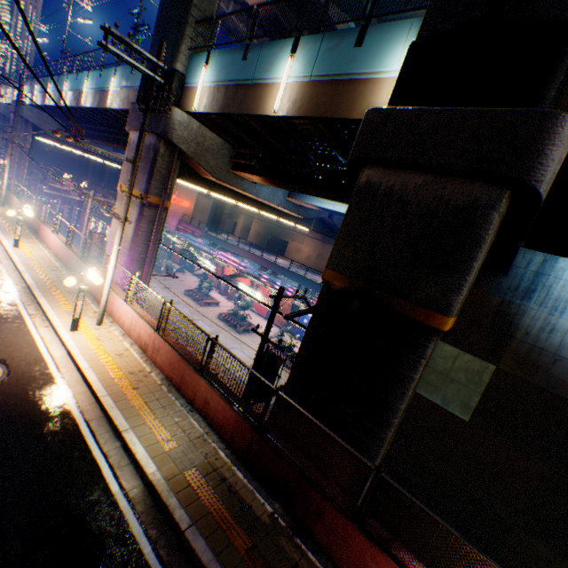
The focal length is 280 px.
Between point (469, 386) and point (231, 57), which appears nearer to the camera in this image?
point (231, 57)

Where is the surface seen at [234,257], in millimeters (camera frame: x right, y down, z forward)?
(-5368, -2853, 30953)

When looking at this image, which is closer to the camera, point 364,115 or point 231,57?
point 364,115

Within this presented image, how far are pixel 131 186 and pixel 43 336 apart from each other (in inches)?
230

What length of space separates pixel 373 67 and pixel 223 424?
34.8 ft

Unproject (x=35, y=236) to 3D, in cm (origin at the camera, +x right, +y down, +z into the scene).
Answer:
(-1616, -308, 1844)

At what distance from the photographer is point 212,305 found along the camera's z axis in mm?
35094

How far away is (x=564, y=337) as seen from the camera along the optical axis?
11742mm

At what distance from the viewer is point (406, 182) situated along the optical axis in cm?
657

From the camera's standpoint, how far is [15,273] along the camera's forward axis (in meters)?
13.1

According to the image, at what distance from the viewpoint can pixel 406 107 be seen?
657 centimetres

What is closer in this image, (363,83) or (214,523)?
(214,523)

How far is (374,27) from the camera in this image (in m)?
7.97

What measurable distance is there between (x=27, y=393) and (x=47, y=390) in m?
0.40

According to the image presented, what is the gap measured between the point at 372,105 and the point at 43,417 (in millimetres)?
11562

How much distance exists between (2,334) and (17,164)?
35772mm

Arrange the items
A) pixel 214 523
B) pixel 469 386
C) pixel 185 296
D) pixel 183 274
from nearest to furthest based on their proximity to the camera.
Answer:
1. pixel 214 523
2. pixel 469 386
3. pixel 185 296
4. pixel 183 274

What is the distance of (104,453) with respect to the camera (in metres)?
6.33

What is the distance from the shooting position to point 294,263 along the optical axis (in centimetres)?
5747

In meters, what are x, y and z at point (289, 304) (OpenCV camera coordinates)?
(0.70, 2.53, 34.50)

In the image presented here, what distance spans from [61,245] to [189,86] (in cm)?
1097

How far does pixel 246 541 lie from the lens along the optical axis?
536 cm

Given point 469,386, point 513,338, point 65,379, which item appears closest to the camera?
point 65,379
